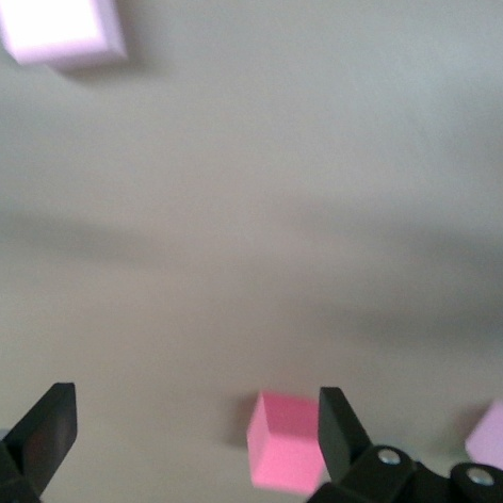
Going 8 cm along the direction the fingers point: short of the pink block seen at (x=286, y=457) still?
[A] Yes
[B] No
[A]
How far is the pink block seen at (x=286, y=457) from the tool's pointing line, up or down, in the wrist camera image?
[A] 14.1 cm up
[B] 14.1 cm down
[B]
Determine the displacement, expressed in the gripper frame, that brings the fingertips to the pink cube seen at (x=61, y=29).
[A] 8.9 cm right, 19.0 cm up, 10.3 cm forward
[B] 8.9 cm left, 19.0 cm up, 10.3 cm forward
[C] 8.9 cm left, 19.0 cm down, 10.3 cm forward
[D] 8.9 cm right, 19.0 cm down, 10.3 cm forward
[B]
